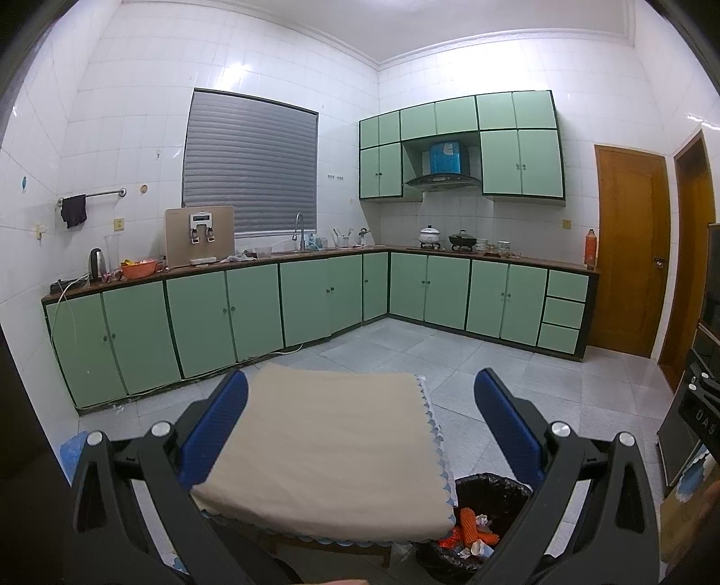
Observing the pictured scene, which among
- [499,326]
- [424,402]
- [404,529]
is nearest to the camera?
[404,529]

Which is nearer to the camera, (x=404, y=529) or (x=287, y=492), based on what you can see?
(x=404, y=529)

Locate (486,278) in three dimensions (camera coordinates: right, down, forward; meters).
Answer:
(1.107, -0.147, 2.273)

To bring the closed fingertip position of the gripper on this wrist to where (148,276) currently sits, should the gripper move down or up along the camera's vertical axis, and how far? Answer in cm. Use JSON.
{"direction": "up", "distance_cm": 14.1}

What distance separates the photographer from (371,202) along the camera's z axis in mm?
3414

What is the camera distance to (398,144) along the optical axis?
8.977 feet

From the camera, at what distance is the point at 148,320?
130.8 cm

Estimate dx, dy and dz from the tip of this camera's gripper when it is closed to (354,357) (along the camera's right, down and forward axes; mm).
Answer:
(-54, 455, 2017)

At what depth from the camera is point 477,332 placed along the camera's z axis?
2412 mm

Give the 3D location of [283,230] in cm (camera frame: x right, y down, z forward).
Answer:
(-75.5, -62.4, 254.2)

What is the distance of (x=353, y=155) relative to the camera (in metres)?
3.072

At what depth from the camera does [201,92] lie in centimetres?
159.8

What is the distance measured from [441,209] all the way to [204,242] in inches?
97.39

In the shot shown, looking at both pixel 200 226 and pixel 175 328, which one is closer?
pixel 175 328

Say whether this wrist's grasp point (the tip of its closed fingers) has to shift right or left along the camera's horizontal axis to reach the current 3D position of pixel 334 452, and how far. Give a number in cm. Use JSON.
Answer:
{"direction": "left", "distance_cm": 6.0}

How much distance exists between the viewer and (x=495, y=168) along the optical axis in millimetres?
2107

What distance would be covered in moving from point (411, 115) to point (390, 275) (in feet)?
6.004

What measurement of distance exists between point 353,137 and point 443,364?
9.116 feet

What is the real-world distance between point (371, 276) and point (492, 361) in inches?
56.59

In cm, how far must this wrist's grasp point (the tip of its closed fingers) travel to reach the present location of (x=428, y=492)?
47.0

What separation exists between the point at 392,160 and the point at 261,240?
1684 mm

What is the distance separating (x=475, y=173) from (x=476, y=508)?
9.587 ft

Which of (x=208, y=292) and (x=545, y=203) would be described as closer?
(x=208, y=292)

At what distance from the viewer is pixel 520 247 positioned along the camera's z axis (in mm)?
2442

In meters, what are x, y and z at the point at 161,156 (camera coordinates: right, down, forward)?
(-1.563, -1.083, 1.532)

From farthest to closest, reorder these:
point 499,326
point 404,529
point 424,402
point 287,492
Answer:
point 499,326 → point 424,402 → point 287,492 → point 404,529

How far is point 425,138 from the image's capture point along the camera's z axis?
2.526m
